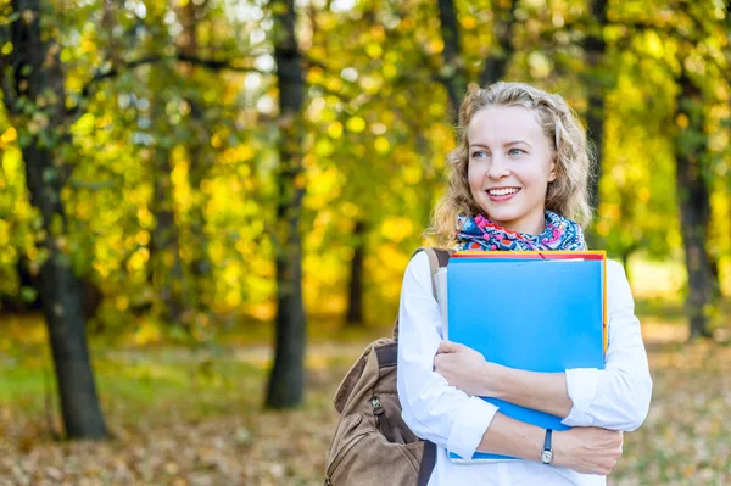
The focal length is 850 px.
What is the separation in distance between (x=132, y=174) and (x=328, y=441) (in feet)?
10.9

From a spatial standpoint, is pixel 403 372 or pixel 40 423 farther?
pixel 40 423

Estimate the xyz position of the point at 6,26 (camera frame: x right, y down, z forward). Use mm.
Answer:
(-1983, -1198, 4684)

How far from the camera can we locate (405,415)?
2102 millimetres

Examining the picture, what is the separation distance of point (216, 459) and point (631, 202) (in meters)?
13.8

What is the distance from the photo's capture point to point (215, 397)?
11.9 meters

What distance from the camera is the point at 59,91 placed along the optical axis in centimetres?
539

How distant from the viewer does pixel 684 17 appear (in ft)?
24.5

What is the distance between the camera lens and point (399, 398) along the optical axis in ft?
7.33

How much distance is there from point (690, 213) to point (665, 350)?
3069mm

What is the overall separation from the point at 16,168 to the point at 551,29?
210 inches

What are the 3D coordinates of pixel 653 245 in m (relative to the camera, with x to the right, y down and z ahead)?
(3.32, 0.03, 9.76)

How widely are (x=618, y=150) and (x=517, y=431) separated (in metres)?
14.3

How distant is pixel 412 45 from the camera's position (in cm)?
816

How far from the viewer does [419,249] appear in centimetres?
219

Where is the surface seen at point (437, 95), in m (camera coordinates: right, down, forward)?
(0.69, -1.40, 8.03)

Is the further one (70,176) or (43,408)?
(43,408)

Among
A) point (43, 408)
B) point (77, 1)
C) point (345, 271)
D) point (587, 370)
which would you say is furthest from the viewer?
point (345, 271)

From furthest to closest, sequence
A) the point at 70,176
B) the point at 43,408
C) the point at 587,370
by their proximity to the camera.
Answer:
the point at 43,408 → the point at 70,176 → the point at 587,370

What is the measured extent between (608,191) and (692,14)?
479 inches

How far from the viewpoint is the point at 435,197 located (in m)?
8.59

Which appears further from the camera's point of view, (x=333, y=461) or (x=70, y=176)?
(x=70, y=176)

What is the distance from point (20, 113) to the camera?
5223mm
